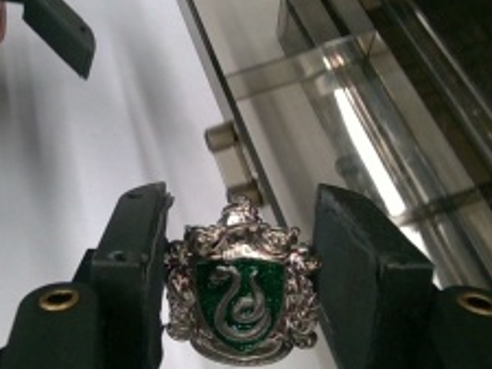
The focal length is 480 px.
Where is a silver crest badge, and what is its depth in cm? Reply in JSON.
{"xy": [241, 300], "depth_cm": 8.3}
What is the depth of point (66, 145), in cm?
28.2
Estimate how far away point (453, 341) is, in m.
0.06
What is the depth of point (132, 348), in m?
0.07
